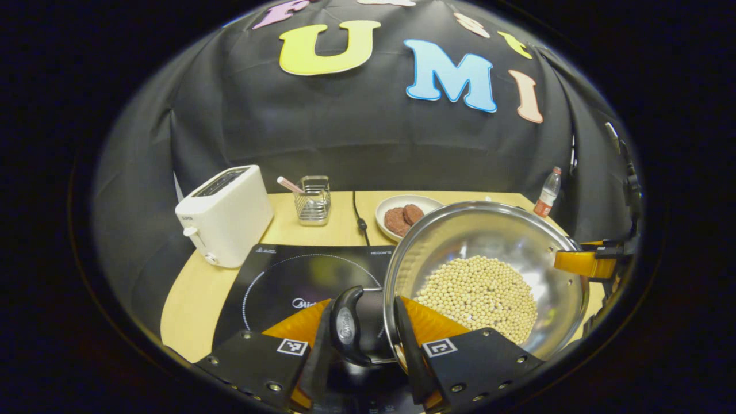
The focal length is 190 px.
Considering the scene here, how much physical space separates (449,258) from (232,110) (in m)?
0.77

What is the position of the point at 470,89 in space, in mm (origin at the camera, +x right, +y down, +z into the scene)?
(379, -504, 455)

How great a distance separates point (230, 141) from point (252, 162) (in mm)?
135

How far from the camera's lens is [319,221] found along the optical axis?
470 millimetres

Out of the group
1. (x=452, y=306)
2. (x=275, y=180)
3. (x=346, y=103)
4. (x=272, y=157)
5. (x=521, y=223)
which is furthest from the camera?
(x=275, y=180)

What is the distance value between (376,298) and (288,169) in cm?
56.7

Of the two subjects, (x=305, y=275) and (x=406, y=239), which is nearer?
(x=406, y=239)

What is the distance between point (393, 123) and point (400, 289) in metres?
0.57

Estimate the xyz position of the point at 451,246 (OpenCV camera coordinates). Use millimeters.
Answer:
(117, 57, 234)

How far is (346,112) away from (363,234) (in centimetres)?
42.7

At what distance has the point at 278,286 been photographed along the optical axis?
0.24 meters

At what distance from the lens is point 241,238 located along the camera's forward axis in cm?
31.8

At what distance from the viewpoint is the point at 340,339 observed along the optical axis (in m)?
0.09

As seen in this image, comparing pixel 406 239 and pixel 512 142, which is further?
pixel 512 142

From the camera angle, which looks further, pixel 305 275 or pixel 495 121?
pixel 495 121

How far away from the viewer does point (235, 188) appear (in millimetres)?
300

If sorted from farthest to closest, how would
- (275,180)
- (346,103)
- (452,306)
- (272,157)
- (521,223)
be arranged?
(275,180)
(272,157)
(346,103)
(521,223)
(452,306)

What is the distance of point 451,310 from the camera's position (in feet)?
0.56

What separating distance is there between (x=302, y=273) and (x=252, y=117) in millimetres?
578

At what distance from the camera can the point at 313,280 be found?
0.861 feet

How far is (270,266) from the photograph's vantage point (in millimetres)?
280

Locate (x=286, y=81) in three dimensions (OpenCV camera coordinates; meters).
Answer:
(-0.257, -0.463, 0.398)

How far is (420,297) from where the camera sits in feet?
0.62
